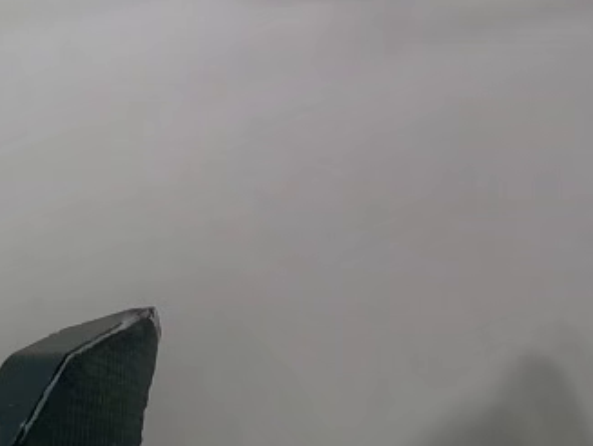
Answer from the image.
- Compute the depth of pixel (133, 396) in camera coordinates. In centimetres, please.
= 9.0
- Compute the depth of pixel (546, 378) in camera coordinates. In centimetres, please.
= 11.6
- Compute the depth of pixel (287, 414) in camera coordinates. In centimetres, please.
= 11.5
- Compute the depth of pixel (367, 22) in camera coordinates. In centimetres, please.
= 17.8
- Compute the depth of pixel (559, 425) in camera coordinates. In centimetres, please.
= 11.1
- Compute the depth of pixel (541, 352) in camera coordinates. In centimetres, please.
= 11.8
